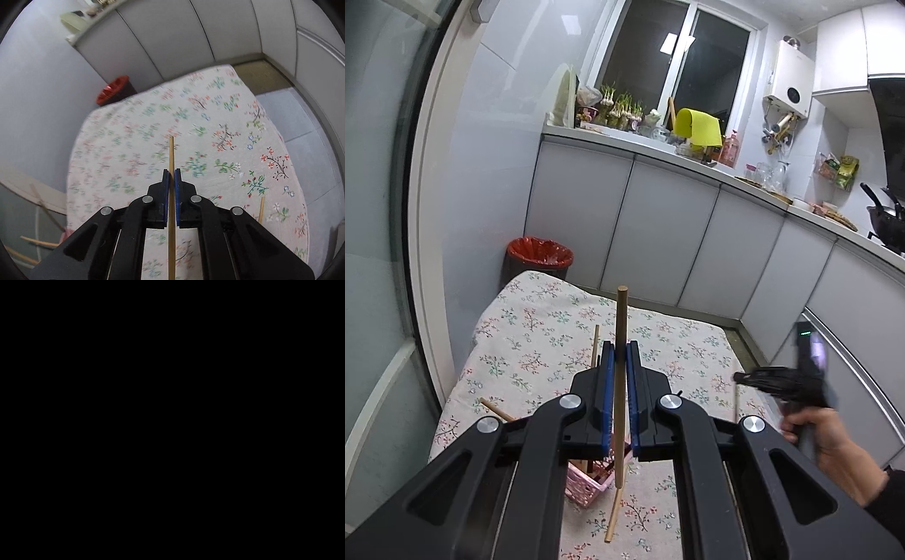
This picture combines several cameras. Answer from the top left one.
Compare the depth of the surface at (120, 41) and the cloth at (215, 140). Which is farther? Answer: The surface at (120, 41).
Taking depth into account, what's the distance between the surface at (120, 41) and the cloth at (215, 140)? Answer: Approximately 85.0 cm.
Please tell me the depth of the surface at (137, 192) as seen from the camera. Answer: Approximately 25.4 cm.
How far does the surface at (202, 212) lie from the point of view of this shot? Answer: Approximately 6.6 cm.
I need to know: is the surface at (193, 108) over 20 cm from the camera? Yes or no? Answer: Yes.
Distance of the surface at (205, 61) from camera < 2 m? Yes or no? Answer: Yes.
